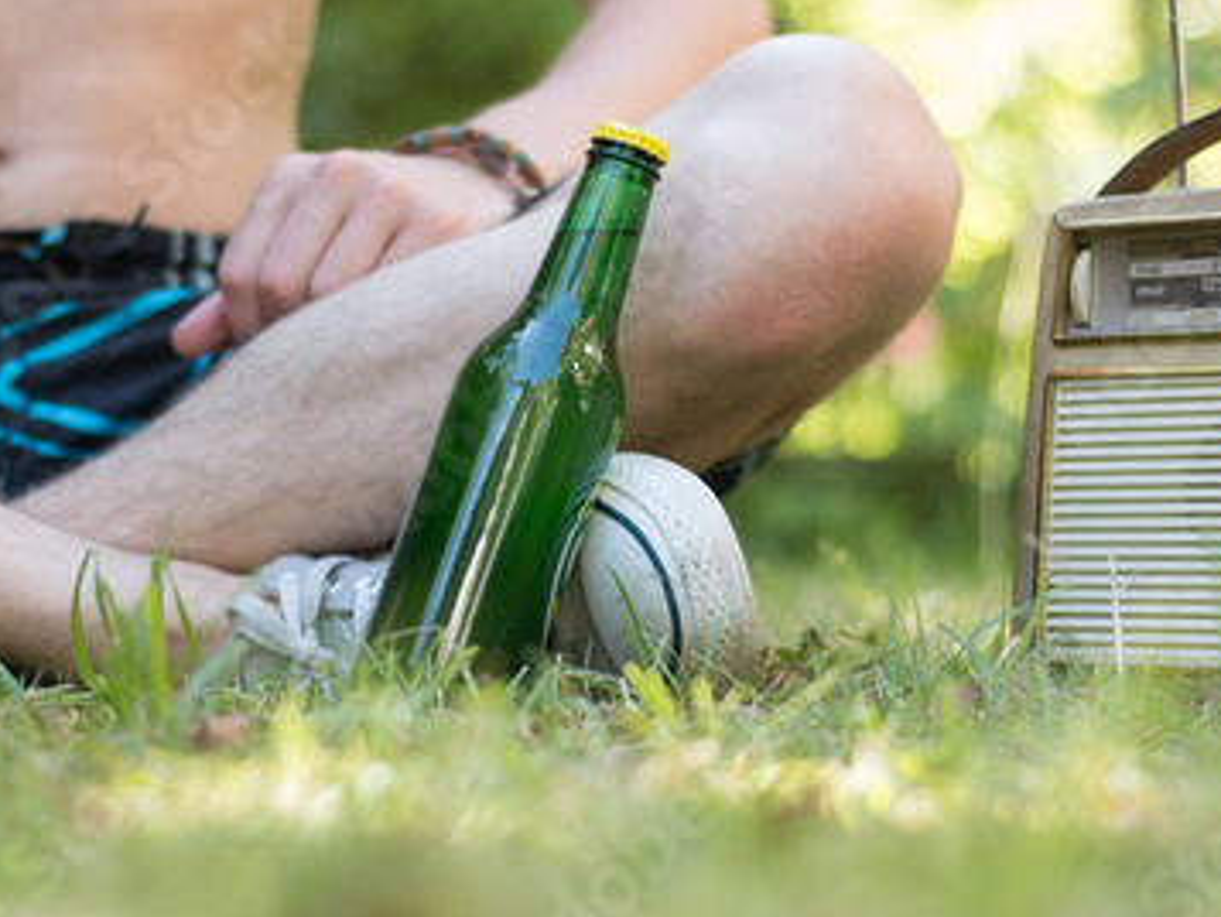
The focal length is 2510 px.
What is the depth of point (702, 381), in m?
1.00
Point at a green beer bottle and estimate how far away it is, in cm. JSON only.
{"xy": [524, 439], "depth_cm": 85.3}
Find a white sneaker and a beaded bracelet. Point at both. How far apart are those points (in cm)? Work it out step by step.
White sneaker: pixel (603, 597), depth ≈ 89.7 cm
Beaded bracelet: pixel (480, 155), depth ≈ 110.1 cm
Gap across the image ≈ 18.3 cm
Depth gap = 110.1 - 89.7 = 20.4 cm
Total distance = √(gap across the image² + depth gap²) = √(18.3² + 20.4²) = 27.4 cm
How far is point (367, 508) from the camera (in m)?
1.02
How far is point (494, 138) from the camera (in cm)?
110.1
